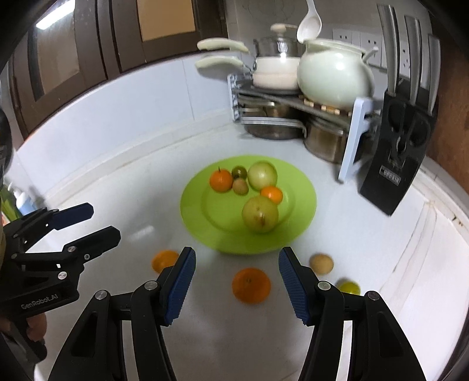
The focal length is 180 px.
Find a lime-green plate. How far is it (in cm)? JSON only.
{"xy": [210, 214], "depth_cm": 28.1}
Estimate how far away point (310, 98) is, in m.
0.28
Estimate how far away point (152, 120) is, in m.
0.44
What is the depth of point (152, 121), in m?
0.44
